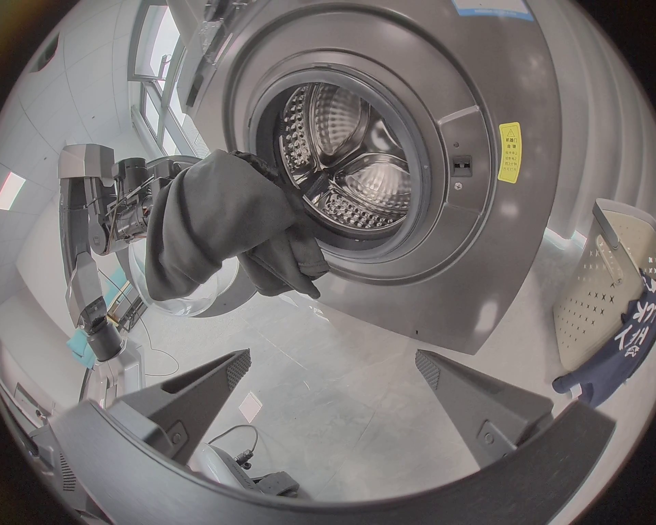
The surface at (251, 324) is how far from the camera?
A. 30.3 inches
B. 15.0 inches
A
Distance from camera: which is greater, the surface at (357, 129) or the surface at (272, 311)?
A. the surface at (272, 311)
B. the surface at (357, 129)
A
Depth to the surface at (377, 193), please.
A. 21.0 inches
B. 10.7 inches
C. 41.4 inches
A
